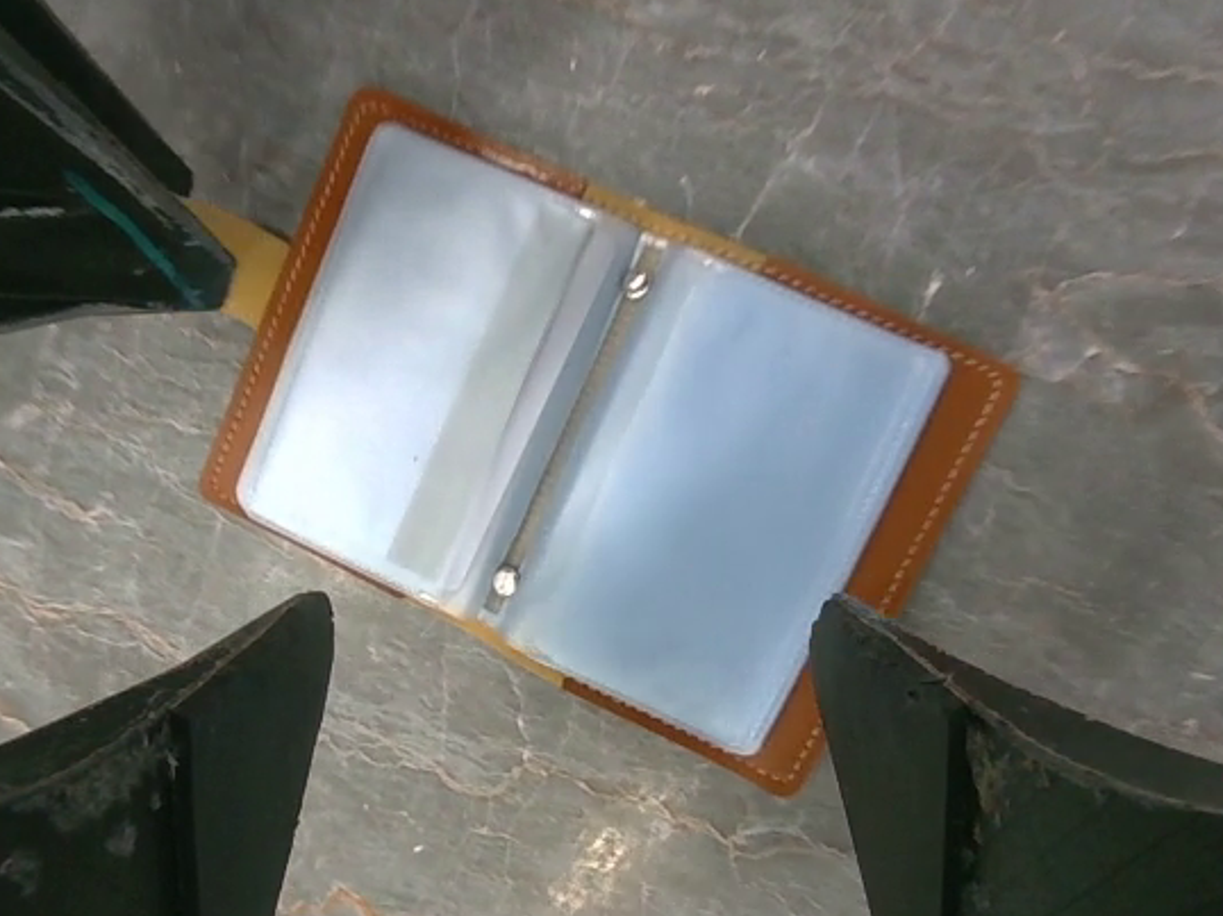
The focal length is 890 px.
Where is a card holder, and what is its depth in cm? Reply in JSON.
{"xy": [526, 385], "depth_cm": 19.5}
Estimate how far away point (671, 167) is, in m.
0.195
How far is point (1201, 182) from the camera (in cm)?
17.8
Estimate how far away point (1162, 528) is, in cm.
18.5
